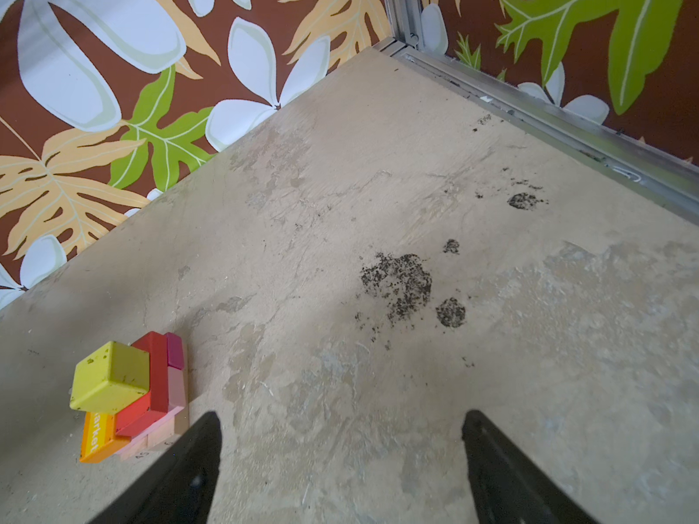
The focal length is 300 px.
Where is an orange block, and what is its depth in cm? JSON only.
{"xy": [100, 441], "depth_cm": 19.2}
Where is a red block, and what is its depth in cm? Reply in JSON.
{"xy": [150, 406], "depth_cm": 19.1}
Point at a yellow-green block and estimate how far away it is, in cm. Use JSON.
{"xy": [112, 375], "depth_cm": 17.8}
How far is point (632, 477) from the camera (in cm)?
12.9
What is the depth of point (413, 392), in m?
0.179
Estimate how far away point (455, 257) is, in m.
0.212
